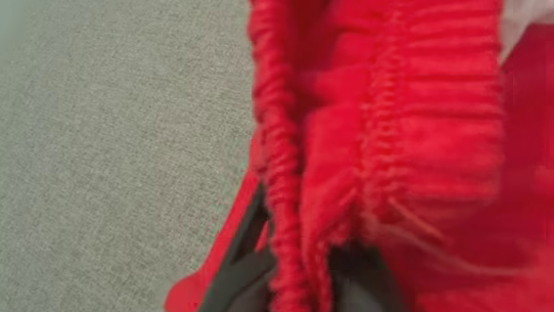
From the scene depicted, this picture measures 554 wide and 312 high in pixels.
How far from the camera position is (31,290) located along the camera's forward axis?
0.781 ft

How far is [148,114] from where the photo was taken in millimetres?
242

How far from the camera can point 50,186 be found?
0.26 metres

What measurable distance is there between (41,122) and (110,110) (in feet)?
0.22

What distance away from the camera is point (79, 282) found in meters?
0.22

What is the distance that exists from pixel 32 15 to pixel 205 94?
0.815 feet

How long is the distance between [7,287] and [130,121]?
103 mm

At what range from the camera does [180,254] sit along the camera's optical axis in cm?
19.3

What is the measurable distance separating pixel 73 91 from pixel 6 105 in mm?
80

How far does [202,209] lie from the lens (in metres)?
0.20

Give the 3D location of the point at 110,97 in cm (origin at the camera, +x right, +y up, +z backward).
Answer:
(-8.8, 3.1, -26.7)

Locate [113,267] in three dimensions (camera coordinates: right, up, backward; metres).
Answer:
(-0.067, -0.046, -0.211)

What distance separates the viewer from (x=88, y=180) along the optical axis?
247mm

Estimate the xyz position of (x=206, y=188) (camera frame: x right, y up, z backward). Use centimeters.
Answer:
(-2.7, -1.3, -19.8)

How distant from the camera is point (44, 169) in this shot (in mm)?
275

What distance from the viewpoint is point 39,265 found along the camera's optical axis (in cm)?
24.2
